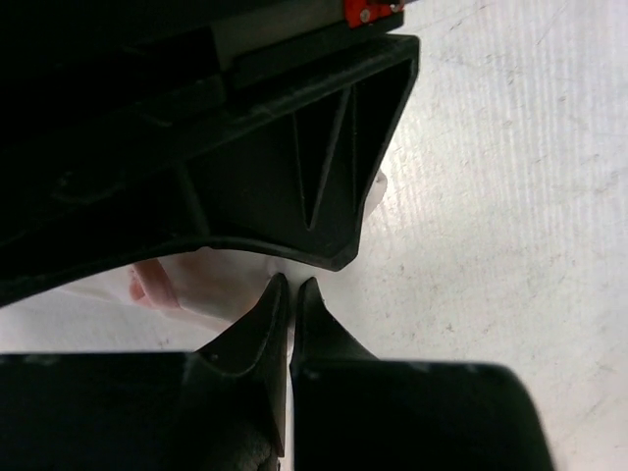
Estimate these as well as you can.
- What's the distance between the spot at pixel column 442, row 151 and the spot at pixel column 424, row 217 (millimetres)?
- 28 mm
- camera distance: the spot at pixel column 279, row 356 less than the spot at pixel column 315, row 309?
- Yes
- What is the depth value of the spot at pixel column 145, row 382 (millimetres)?
- 32 mm
